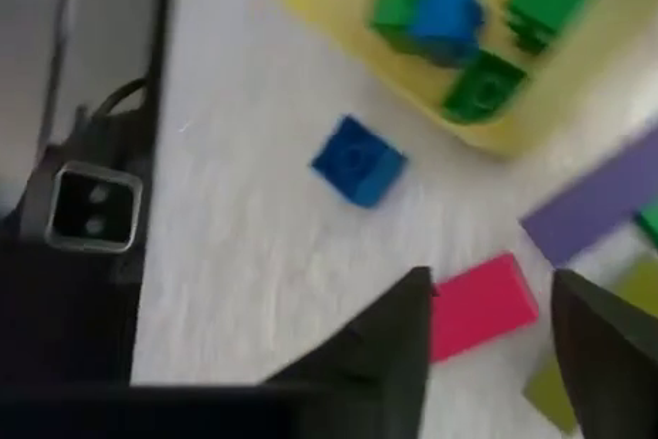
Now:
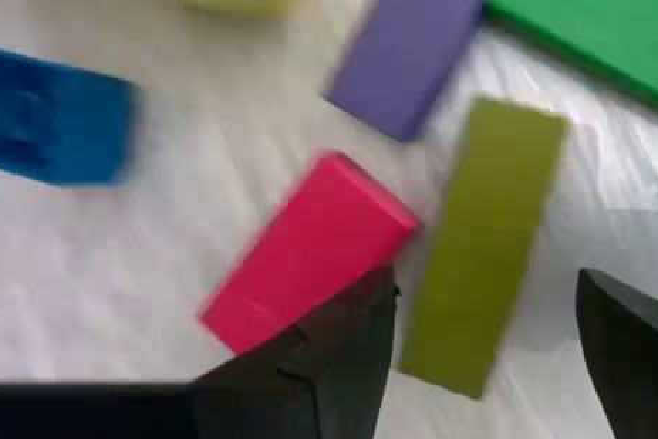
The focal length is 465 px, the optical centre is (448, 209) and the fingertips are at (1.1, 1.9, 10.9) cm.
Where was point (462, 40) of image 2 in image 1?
[615, 226]
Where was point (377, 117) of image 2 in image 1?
[546, 247]
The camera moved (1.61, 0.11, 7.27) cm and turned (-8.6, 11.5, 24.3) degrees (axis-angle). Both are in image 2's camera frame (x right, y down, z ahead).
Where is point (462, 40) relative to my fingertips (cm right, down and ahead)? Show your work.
Same point in image 1: (615, 226)
Lens distortion: small
Corrected for the turn = (615, 226) rotated by (8.6, -11.5, -24.3) degrees = (498, 110)
Disparity in y = 110 - 40 = 70 px
Pixels from centre = 110 - 209 = -99 px
Depth = (focal length × move down - pixels from centre × move ahead) / disparity = (465 × 0.11 - (-99) × 7.27) / 70 = (51.15 - (-719.73)) / 70 = 770.88 / 70 = 11.0 cm
Right of the camera = (x - centre x) × depth / focal length = (462 - 448) × 11.0 / 465 = 0.3 cm
Down from the camera = (y - centre y) × depth / focal length = (40 - 209) × 11.0 / 465 = -4.0 cm
From the fingertips = (right, down, depth) - fingertips = (0.3, -4.0, 11.0) - (1.1, 1.9, 10.9) = (-0.8, -5.9, 0.1) cm
Between the fingers? no
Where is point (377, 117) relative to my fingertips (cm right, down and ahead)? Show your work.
Same point in image 1: (546, 247)
Lens distortion: small
Corrected for the turn = (546, 247) rotated by (8.6, -11.5, -24.3) degrees = (446, 155)
Disparity in x = 446 - 377 = 69 px
Pixels from centre = 446 - 448 = -2 px
Depth = (focal length × move right - pixels from centre × move ahead) / disparity = (465 × 1.61 - (-2) × 7.27) / 69 = (748.65 - (-14.54)) / 69 = 763.19 / 69 = 11.1 cm
Right of the camera = (x - centre x) × depth / focal length = (377 - 448) × 11.1 / 465 = -1.7 cm
Down from the camera = (y - centre y) × depth / focal length = (117 - 209) × 11.1 / 465 = -2.2 cm
From the fingertips = (right, down, depth) - fingertips = (-1.7, -2.2, 11.1) - (1.1, 1.9, 10.9) = (-2.8, -4.1, 0.2) cm
Between the fingers? no
